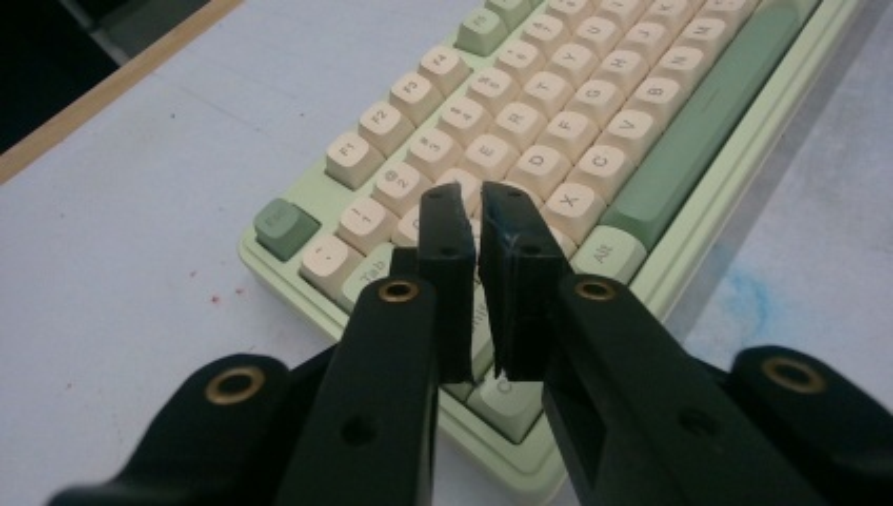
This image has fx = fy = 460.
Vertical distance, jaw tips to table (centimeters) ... 6
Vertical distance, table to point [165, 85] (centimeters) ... 0
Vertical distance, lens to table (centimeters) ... 15
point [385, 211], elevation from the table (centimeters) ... 3
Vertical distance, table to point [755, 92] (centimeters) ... 2
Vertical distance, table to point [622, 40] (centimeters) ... 3
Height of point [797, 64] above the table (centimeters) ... 2
